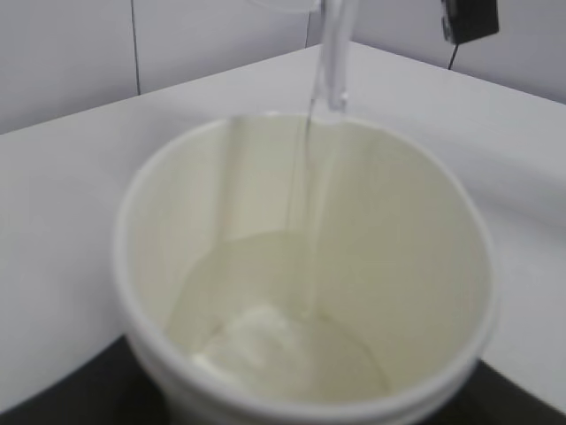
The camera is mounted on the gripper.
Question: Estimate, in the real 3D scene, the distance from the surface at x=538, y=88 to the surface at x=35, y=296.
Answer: 24.2 inches

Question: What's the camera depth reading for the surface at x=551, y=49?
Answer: 21.6 inches

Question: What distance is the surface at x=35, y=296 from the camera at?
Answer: 8.2 inches

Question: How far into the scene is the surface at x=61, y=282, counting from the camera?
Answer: 8.5 inches

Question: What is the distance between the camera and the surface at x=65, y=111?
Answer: 14.8 inches

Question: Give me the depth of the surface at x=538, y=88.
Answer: 22.7 inches

